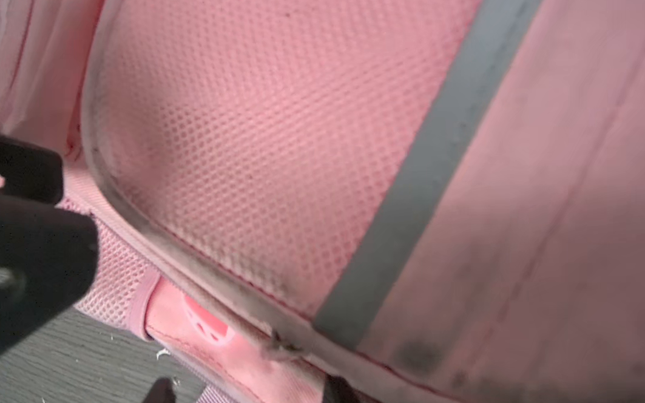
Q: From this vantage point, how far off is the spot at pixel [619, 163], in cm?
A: 7.6 cm.
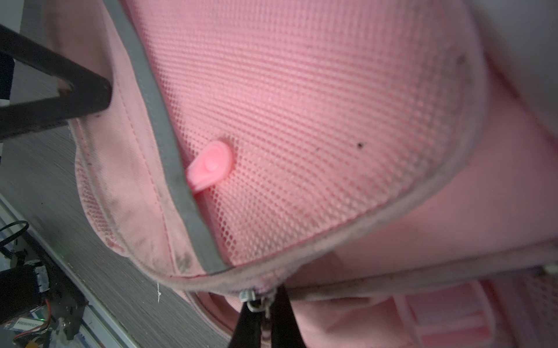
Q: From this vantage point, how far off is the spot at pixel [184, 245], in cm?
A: 7.6 cm.
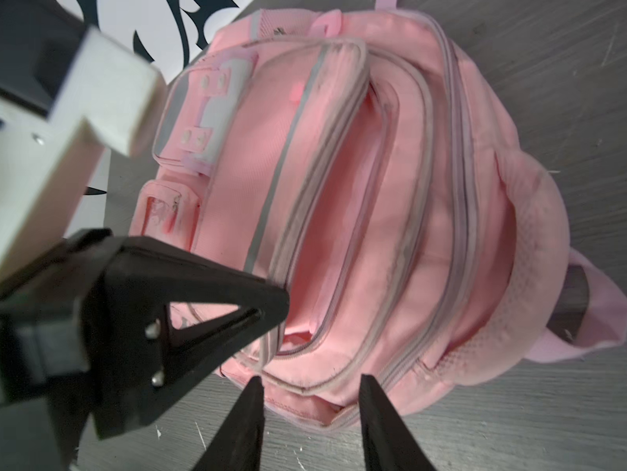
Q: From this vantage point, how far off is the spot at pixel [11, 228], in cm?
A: 7.6 cm.
